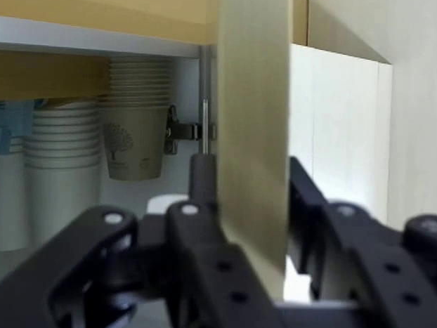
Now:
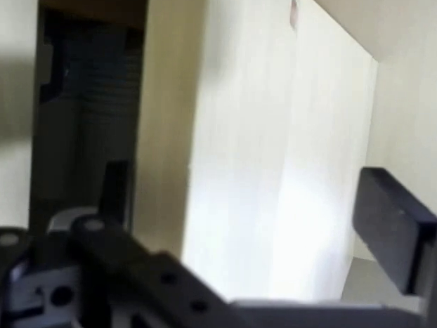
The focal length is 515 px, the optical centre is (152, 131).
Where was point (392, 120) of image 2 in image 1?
[412, 121]
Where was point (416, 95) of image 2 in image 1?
[435, 94]
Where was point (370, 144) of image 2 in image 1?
[392, 147]
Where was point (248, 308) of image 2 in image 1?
on the gripper
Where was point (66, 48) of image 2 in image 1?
out of view
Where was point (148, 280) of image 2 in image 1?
on the gripper
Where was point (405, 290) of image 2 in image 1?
on the gripper
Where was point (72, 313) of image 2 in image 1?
on the gripper
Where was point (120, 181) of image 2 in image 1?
on the gripper
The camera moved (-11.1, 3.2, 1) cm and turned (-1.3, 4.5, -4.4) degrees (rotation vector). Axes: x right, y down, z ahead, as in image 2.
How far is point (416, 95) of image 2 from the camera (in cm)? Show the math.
Same point in image 1: (435, 94)
Lens distortion: small
Corrected for the turn = (435, 94) rotated by (1.3, -4.5, 4.4) degrees = (387, 103)
Disparity in x = 387 − 416 = -29 px
Pixels from centre = 387 − 152 = 235 px
Depth = (focal length × move right − pixels from centre × move ahead) ÷ disparity = (515 × (-11.1) − 235 × 1) ÷ (-29) = (-5716.5 − 235) ÷ (-29) = -5951.5 ÷ (-29) = 205.2 cm
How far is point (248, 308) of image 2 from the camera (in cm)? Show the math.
Same point in image 1: it moves with the camera, so can't triangulate
Depth by eye ≈ 9.7 cm
